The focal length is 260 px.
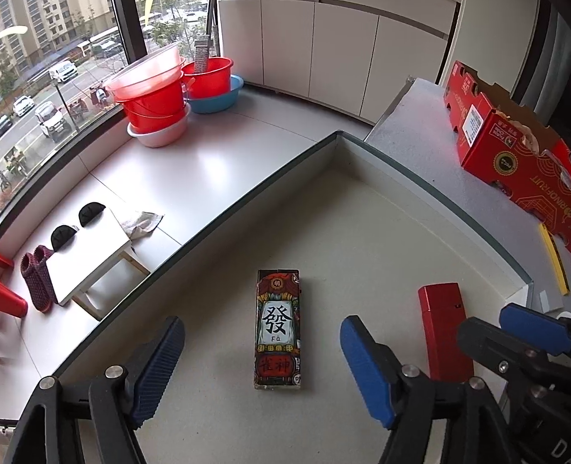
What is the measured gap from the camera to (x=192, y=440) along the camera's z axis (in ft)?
0.31

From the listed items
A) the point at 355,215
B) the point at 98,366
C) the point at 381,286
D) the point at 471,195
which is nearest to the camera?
the point at 98,366

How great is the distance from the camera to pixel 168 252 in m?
0.77

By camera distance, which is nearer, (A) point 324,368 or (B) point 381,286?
(A) point 324,368

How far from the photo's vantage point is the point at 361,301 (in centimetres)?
14.9

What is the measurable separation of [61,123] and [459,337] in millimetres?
1484

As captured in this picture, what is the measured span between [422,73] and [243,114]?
892mm

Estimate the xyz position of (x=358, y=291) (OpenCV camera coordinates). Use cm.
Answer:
(4.6, 3.6, 15.2)

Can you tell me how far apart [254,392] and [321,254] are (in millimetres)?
94

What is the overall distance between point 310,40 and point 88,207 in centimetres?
113.6

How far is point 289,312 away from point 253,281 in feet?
0.10

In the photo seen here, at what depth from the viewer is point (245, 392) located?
0.375ft

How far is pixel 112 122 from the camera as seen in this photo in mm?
987

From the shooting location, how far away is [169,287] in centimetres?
12.8

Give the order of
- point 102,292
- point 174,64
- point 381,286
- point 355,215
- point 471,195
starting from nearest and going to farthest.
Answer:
point 381,286 < point 355,215 < point 471,195 < point 102,292 < point 174,64

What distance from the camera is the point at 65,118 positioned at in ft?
2.64

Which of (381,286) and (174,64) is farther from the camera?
(174,64)

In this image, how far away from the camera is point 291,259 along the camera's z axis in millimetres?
161

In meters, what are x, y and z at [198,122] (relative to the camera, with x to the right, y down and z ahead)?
(-0.436, -0.578, 1.183)

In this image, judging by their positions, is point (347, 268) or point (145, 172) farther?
point (145, 172)

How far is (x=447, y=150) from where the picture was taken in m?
0.26

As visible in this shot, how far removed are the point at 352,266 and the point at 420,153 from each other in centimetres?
18.1

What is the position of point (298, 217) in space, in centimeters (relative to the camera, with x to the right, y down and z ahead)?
(0.9, -1.0, 18.0)
